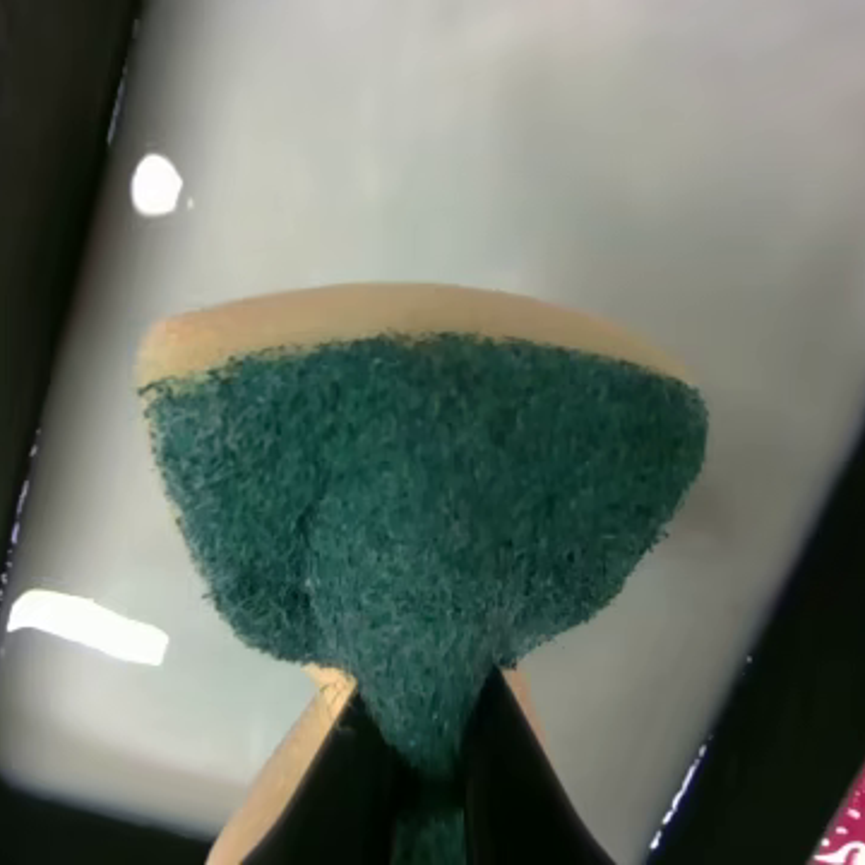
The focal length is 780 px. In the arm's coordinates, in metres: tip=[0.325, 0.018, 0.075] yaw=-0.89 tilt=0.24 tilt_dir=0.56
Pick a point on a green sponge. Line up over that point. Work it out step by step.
Green sponge: pixel (424, 520)
Where the gripper would land: (428, 711)
Error right in the image ≈ -0.001 m
Error up in the image ≈ 0.025 m
Image right, in the arm's axes = (cos(yaw), sin(yaw)) = (cos(-0.89), sin(-0.89)) = (0.629, -0.777)
Image up, in the arm's axes = (-sin(yaw), cos(yaw)) = (0.777, 0.629)
Move = error right × image right + error up × image up = -0.001 × (0.629, -0.777) + 0.025 × (0.777, 0.629) = (0.019, 0.017) m
Goal = tip + move = (0.325, 0.018) + (0.019, 0.017) = (0.344, 0.035) m
Distance to move = √(0.019² + 0.017²) = 0.025 m
Lined up before the move (within 0.02 m)? 0.025 ≥ 0.02, so no
